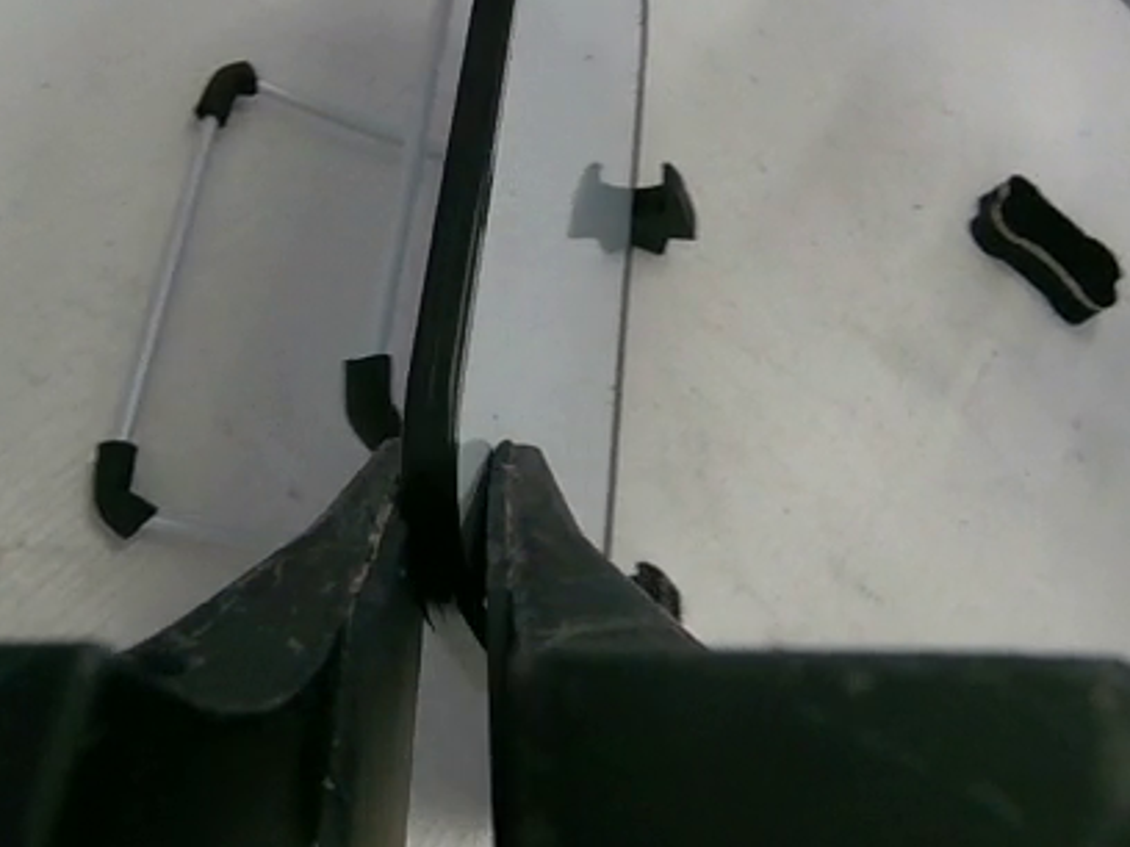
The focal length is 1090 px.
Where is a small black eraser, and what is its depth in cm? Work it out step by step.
Pixel: (1023, 228)
Opposite edges: (985, 197), (1111, 305)
Size in the image = sqrt((1111 - 985)^2 + (305 - 197)^2) = 166 px
Actual size ≈ 7.8 cm
Distance = focal length * actual size / size in the image = 1090 * 7.8 / 166 = 51.2 cm
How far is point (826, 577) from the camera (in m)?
0.380
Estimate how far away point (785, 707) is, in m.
0.033
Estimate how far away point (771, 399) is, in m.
0.403
